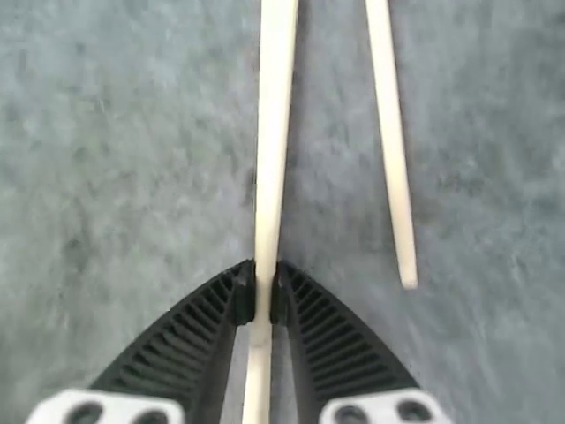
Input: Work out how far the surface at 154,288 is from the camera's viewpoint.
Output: 13.0 centimetres
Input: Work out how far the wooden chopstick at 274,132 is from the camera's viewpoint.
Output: 11.5 centimetres
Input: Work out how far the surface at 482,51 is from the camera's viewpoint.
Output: 11.0 centimetres
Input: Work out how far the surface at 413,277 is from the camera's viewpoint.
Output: 11.8 centimetres
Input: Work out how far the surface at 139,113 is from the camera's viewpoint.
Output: 12.5 centimetres
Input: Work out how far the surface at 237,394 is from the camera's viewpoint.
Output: 12.8 centimetres
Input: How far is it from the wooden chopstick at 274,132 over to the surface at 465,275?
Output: 7.0 centimetres
